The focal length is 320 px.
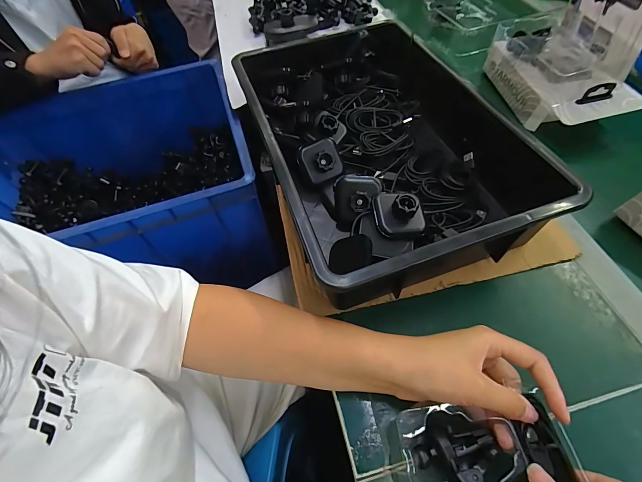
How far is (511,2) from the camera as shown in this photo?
75.8 cm

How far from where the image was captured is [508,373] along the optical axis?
0.277 m

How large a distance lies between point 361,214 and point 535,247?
0.669ft

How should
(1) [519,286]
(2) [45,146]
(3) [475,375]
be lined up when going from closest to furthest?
(3) [475,375] < (1) [519,286] < (2) [45,146]

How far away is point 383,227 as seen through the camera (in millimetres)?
354

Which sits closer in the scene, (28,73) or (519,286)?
(519,286)

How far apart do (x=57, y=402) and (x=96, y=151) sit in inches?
30.93

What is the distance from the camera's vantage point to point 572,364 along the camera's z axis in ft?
1.007

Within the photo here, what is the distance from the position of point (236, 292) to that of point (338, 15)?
2.219 ft

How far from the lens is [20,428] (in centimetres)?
17.1

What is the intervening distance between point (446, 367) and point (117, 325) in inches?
10.10

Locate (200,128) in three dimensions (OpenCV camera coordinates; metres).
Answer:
(-0.304, -0.284, 0.810)

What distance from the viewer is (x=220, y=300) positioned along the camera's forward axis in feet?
1.059

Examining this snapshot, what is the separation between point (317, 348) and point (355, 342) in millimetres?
34

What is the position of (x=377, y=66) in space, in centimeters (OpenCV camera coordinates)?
(9.0, -27.9, 51.6)

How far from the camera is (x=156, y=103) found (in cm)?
76.7

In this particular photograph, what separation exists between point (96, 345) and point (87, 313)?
25mm

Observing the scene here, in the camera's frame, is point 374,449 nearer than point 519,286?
Yes

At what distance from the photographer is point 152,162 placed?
0.838 metres

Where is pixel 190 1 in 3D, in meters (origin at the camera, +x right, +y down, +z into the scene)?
(-0.429, -0.788, 1.059)

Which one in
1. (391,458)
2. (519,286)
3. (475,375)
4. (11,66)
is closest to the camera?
(475,375)

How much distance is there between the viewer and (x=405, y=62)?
49.6cm

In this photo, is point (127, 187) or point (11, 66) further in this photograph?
point (127, 187)
